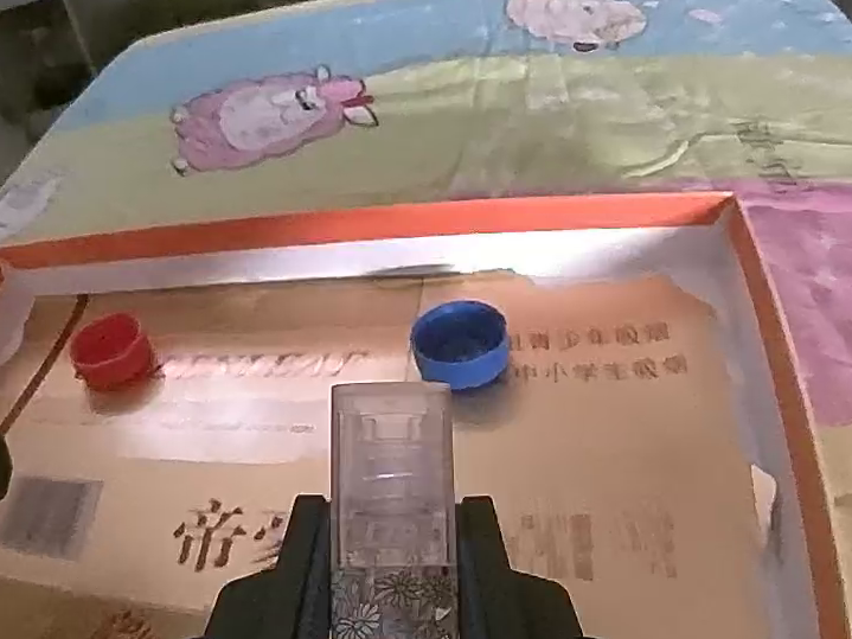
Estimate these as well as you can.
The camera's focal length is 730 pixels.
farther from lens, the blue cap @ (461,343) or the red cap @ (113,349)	red cap
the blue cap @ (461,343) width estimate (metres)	0.030
